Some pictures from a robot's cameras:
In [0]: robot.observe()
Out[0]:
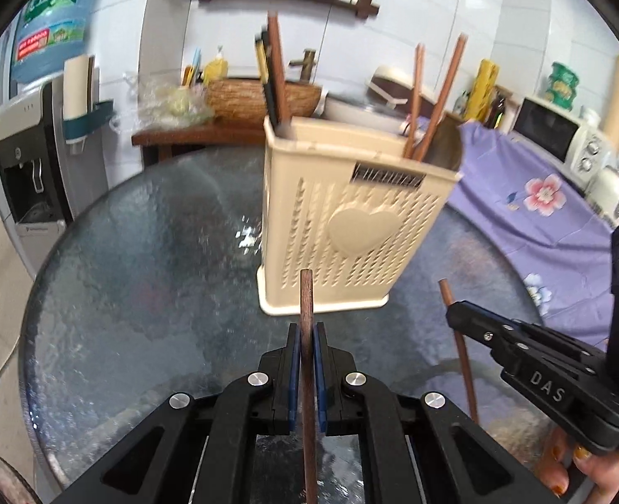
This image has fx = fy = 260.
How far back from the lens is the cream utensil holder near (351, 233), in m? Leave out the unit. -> 0.179
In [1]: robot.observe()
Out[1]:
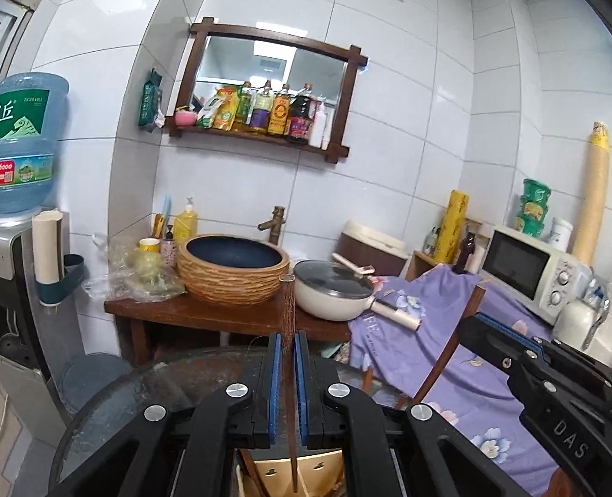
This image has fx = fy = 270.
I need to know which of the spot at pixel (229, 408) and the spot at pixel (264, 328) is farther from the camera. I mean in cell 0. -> spot at pixel (264, 328)
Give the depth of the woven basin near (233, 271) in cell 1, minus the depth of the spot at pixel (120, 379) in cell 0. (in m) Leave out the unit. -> 0.577
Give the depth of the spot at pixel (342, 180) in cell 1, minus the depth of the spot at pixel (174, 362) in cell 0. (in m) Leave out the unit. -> 0.987
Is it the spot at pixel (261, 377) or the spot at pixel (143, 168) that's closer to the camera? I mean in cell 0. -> spot at pixel (261, 377)
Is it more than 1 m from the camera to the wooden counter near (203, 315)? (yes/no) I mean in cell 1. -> no
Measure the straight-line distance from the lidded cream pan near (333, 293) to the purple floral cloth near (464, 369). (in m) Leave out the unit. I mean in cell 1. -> 0.515
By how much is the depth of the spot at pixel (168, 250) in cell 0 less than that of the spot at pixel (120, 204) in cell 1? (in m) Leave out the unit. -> 0.423
